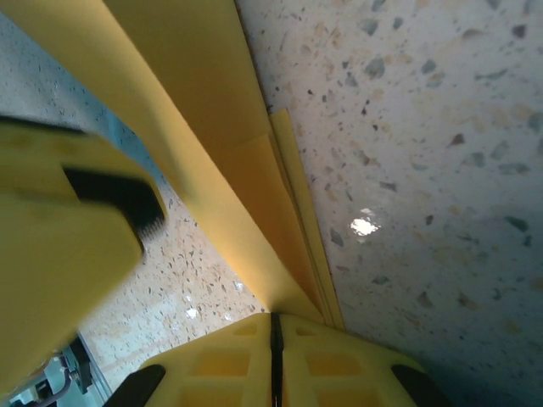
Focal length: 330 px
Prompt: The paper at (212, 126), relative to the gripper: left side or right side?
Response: left

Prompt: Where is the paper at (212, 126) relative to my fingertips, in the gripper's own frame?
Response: 1.5 cm left, then 5.5 cm up, then 0.6 cm forward

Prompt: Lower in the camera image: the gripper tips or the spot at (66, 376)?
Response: the spot at (66, 376)

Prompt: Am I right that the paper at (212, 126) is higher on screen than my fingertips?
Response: yes

